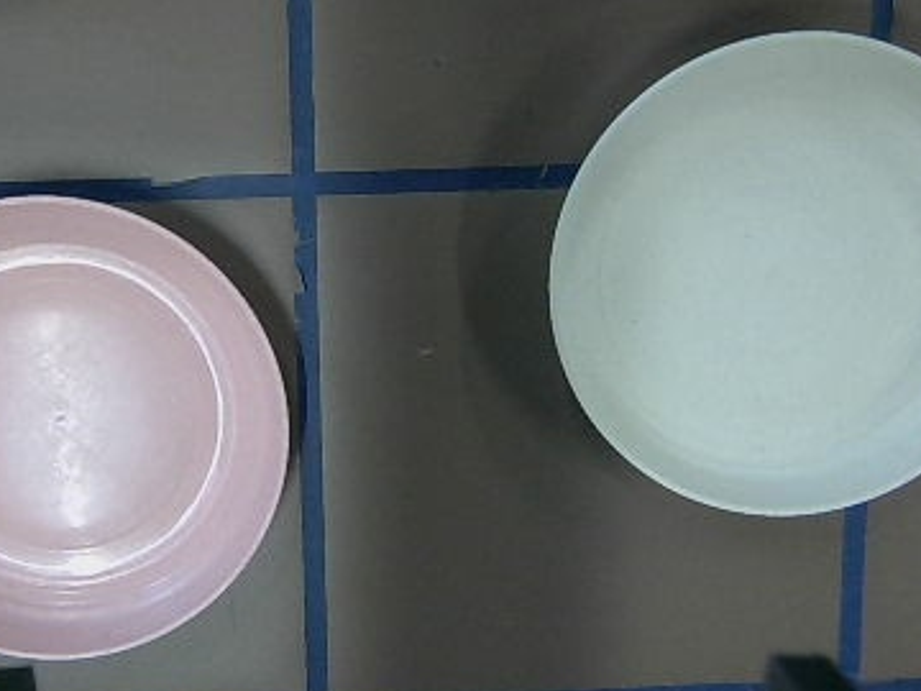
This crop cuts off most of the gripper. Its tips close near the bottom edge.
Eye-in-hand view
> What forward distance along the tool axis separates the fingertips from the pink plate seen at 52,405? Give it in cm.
Approximately 35 cm.
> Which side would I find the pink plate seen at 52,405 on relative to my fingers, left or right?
Left.
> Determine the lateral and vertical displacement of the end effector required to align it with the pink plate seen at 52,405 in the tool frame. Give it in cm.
Left 12 cm, down 4 cm.
